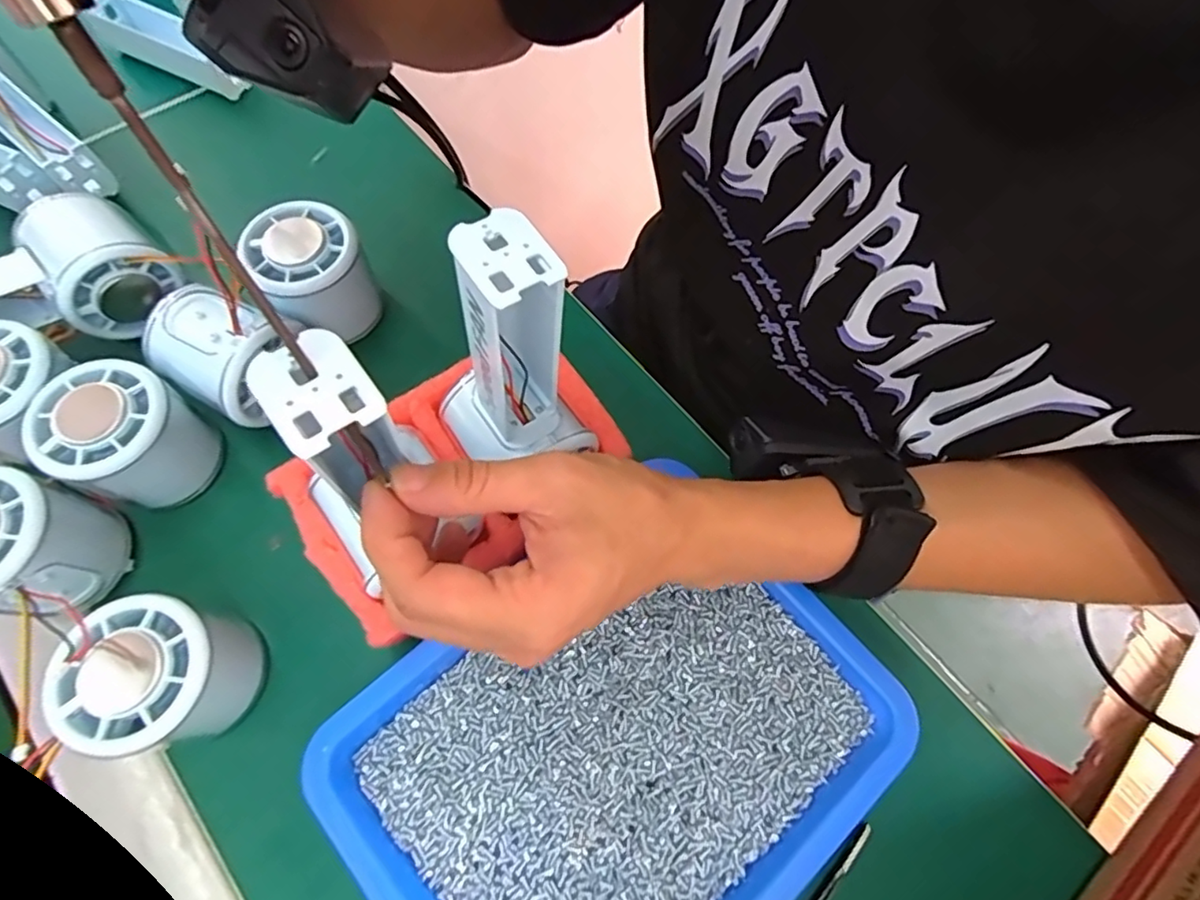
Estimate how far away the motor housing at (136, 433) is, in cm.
28.4
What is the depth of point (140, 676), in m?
0.227
